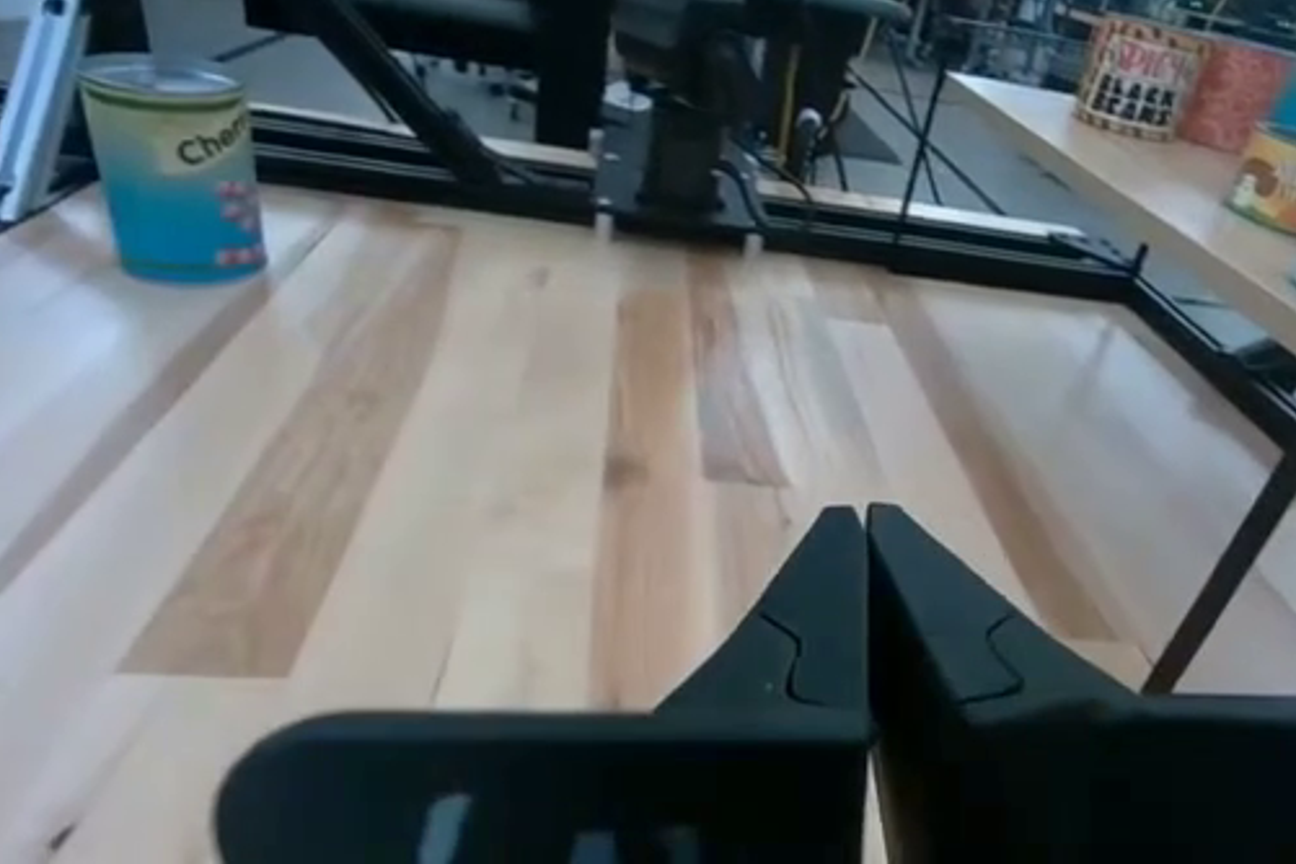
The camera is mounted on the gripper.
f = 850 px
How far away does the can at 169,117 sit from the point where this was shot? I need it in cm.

It's 38.1 cm away.

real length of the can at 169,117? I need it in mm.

around 104 mm

